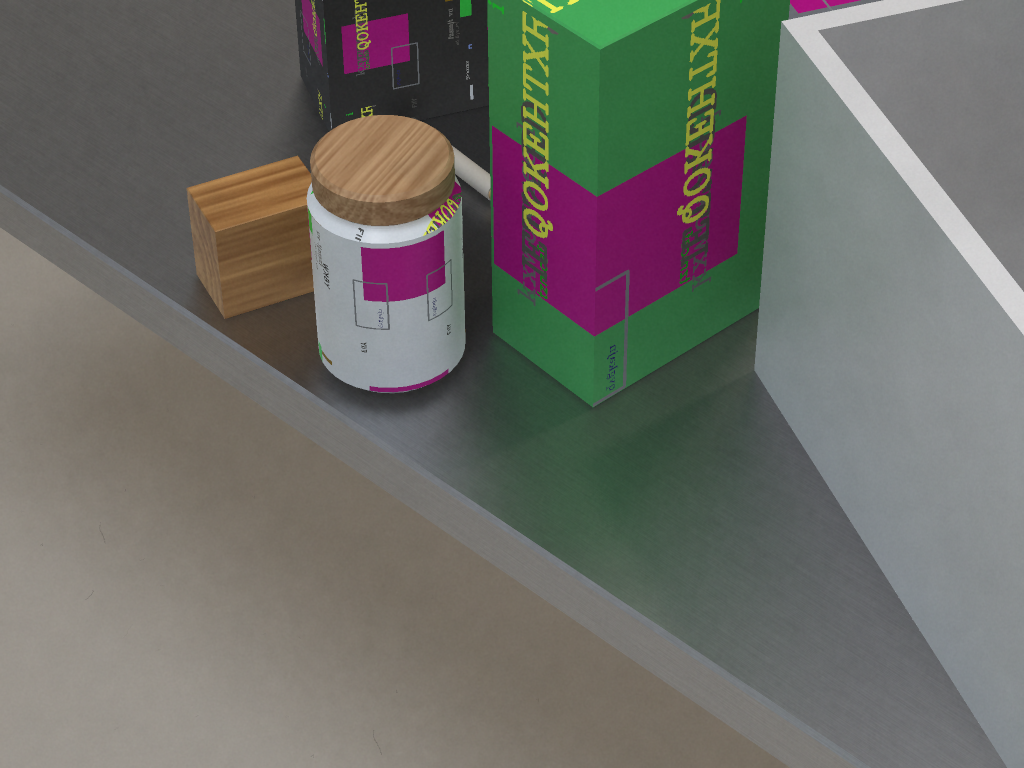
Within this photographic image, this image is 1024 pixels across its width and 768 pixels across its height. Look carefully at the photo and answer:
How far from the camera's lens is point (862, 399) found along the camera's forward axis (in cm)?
90.7

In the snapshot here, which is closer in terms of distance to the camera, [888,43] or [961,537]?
[961,537]

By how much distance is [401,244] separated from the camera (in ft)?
3.10

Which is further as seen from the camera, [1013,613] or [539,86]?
[539,86]

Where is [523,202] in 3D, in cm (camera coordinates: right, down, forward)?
(0.5, -7.1, 96.6)

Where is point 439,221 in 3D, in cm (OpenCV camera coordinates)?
(-2.8, -6.3, 95.2)

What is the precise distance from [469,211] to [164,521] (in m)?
0.80

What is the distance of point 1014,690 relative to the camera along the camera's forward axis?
2.741 ft

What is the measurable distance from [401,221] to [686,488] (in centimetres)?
15.2

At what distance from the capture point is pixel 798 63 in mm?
893

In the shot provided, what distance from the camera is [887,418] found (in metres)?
0.89

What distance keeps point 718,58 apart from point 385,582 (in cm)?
91.3

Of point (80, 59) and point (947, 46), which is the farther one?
point (80, 59)

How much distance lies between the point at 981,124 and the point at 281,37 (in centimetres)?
38.8

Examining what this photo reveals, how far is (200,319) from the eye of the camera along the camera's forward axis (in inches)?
40.92

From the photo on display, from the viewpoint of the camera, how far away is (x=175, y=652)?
1.74 metres

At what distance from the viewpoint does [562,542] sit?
93.9 cm

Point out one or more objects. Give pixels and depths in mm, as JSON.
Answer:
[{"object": "jar", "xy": [387, 253], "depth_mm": 947}]
